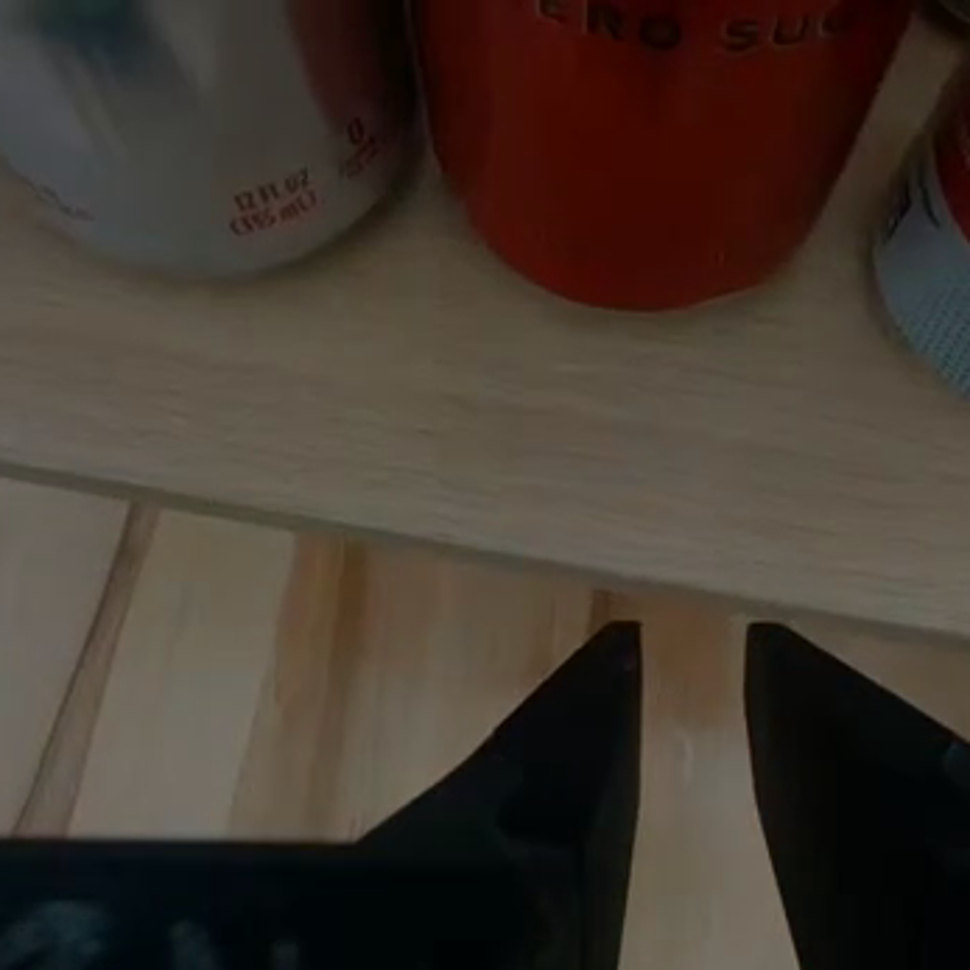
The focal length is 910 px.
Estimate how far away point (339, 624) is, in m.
0.274
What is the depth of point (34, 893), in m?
0.034
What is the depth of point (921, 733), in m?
0.076
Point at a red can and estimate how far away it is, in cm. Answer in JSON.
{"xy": [647, 121], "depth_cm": 10.3}
